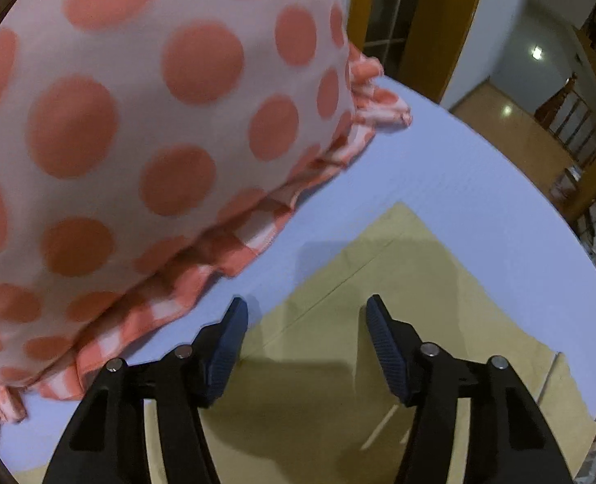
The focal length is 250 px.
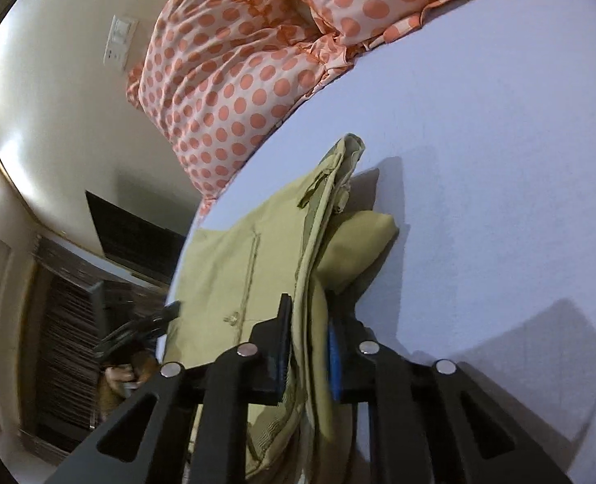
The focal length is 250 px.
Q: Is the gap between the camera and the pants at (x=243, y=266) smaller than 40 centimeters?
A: Yes.
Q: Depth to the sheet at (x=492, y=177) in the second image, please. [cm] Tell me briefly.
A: Somewhere near 7.9 centimeters.
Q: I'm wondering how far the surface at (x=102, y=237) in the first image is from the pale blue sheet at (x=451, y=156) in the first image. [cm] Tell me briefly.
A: About 24.1 centimeters, straight-line.
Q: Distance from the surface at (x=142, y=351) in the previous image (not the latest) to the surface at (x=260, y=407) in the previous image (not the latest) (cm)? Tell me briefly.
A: Roughly 6.5 centimeters in a straight line.
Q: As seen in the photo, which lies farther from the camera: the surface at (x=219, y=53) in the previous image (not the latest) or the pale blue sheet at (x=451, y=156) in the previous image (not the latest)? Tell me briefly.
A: The pale blue sheet at (x=451, y=156) in the previous image (not the latest) is farther.
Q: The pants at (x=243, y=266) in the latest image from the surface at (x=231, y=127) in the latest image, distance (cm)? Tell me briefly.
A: Estimated: 29.8 centimeters.
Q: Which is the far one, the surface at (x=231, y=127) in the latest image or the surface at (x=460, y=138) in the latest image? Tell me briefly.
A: The surface at (x=231, y=127) in the latest image is deeper.
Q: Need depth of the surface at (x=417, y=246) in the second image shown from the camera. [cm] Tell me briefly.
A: Somewhere near 10.2 centimeters.
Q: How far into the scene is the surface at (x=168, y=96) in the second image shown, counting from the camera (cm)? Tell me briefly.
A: Roughly 42.2 centimeters.
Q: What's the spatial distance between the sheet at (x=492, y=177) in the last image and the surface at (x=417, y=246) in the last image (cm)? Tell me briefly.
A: ~4.6 centimeters
